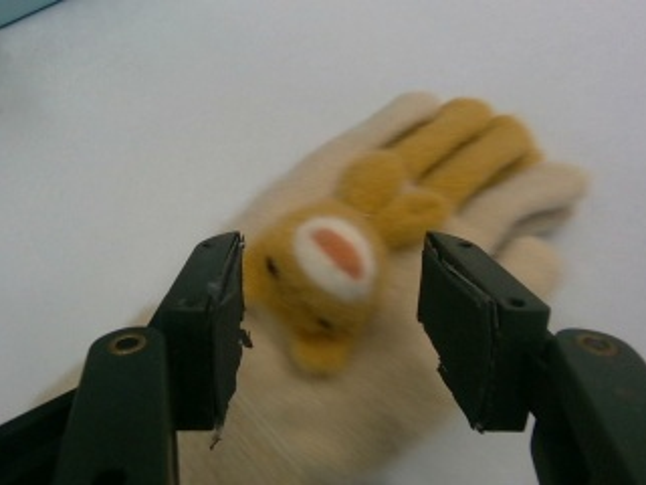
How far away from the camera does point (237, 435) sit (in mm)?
131

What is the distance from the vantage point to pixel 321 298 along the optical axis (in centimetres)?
12.1

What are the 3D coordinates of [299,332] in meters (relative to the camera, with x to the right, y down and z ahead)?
(-0.007, 0.027, 0.134)

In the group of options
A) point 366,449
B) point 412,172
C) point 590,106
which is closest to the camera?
point 366,449

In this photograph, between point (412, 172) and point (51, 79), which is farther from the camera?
point (51, 79)

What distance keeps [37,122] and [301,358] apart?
0.198 metres

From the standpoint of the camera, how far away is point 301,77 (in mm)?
234

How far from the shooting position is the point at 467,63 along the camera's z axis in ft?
0.776

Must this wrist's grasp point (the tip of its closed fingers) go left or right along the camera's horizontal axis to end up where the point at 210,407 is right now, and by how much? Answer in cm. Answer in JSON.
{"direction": "left", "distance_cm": 2.0}

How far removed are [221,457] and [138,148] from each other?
153mm

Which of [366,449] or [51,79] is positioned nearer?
[366,449]

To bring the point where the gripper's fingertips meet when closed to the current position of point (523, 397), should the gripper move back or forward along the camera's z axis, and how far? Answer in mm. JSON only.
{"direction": "back", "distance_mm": 38}

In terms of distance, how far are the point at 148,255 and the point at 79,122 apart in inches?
3.74

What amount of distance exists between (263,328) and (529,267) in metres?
0.098

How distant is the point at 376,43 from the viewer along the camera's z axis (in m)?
0.246

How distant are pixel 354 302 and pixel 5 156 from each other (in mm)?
202

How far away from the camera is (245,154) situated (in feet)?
0.688

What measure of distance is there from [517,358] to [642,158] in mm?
179

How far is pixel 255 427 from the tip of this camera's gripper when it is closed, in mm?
57

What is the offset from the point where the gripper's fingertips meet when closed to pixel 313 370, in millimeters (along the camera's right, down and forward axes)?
(-5, 33, 22)

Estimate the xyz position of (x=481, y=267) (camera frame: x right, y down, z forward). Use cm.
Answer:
(3.1, 0.5, 8.7)

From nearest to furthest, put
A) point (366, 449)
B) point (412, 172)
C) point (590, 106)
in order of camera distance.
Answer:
1. point (366, 449)
2. point (412, 172)
3. point (590, 106)

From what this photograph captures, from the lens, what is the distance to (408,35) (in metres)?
0.249

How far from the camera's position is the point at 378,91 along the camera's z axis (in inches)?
8.95

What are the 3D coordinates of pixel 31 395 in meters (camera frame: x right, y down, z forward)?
(-0.110, 0.058, 0.158)

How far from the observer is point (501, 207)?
17.3 centimetres

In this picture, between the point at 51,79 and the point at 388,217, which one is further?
the point at 51,79
